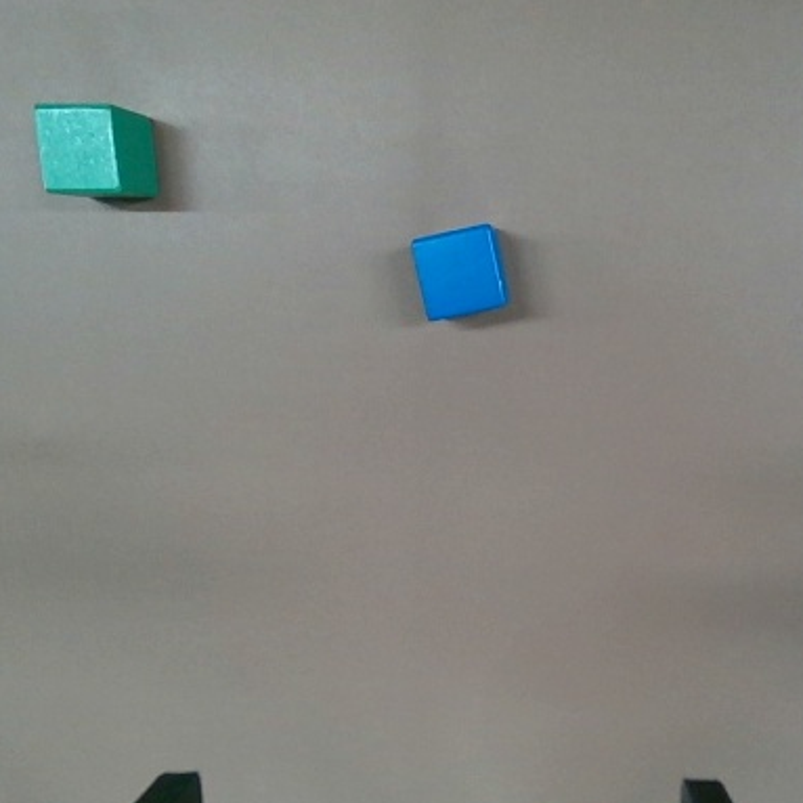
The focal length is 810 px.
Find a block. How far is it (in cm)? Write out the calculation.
Pixel: (95, 147)
Edge pixels: (96, 105), (96, 196)
Apparent span = 196 - 105 = 91 px
Real span ≈ 5.1 cm
Distance = focal length · real span / apparent span = 810 · 5.1 / 91 = 45.4 cm
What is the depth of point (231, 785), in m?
0.66
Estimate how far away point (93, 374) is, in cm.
57.1
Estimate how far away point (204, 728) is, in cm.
65.0
